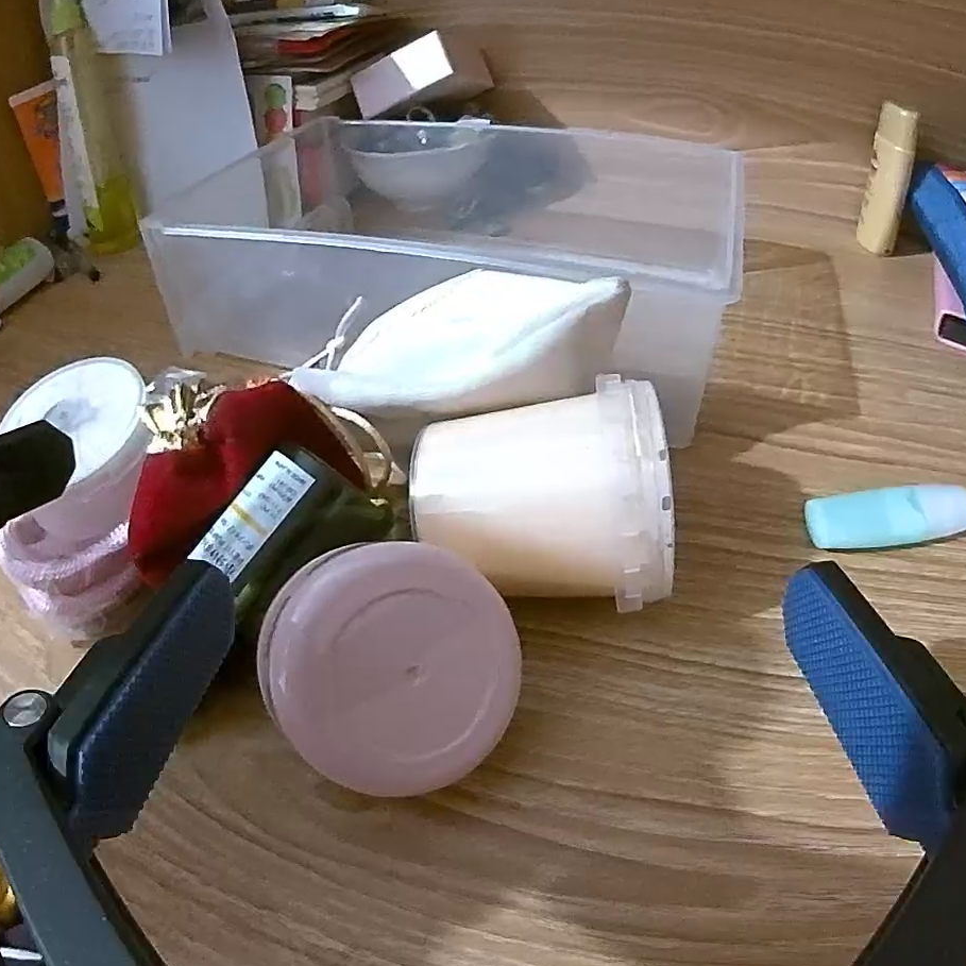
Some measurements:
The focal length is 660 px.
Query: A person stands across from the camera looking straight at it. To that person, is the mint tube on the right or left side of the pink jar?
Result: left
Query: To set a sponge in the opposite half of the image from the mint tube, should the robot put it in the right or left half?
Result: left
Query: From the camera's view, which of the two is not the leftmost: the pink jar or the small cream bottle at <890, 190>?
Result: the small cream bottle
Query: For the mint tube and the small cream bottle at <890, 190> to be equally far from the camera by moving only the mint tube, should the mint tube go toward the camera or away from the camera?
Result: away from the camera
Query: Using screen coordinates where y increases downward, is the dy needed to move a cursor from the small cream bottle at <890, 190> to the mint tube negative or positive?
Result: positive
